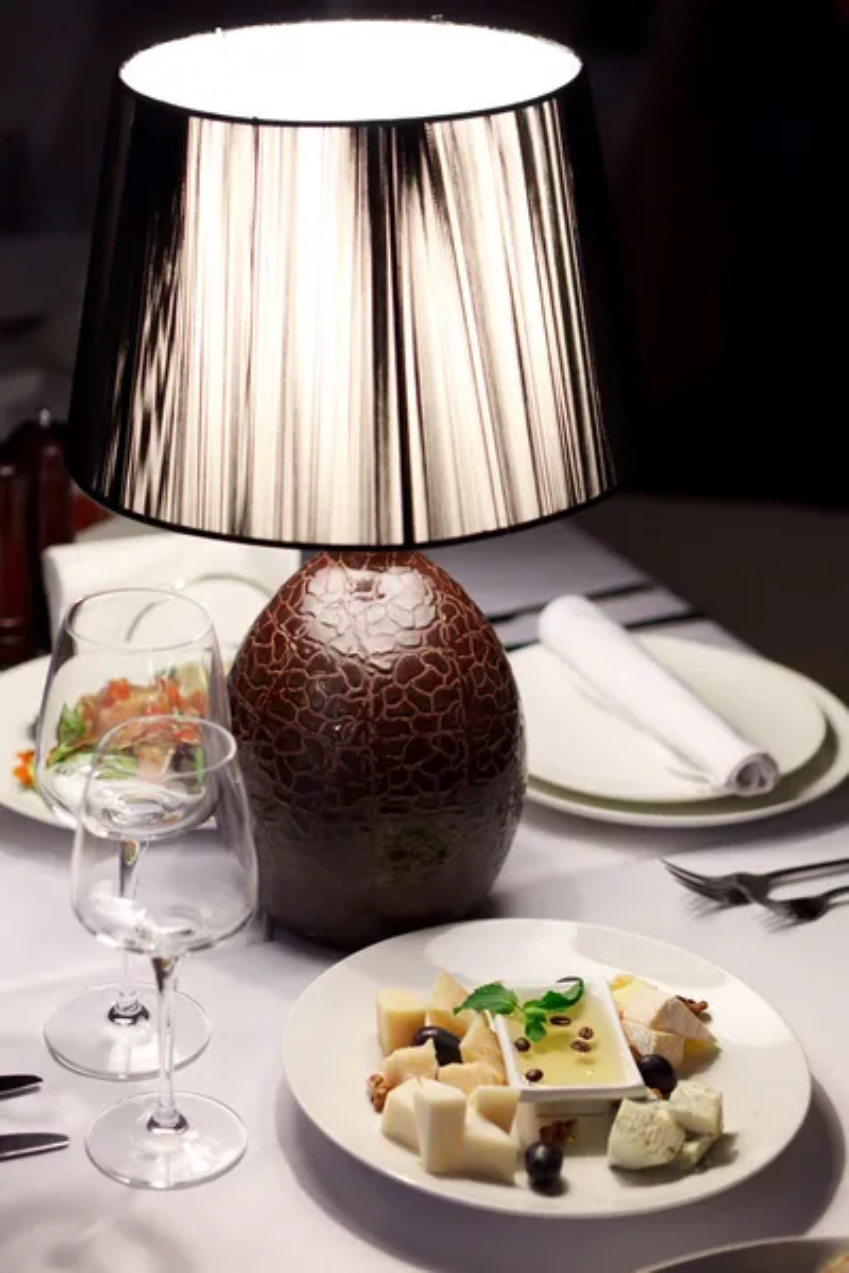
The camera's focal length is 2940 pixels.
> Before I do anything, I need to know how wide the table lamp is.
0.9 feet
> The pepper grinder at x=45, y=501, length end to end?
0.5 feet
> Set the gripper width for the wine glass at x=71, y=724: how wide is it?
0.3 feet
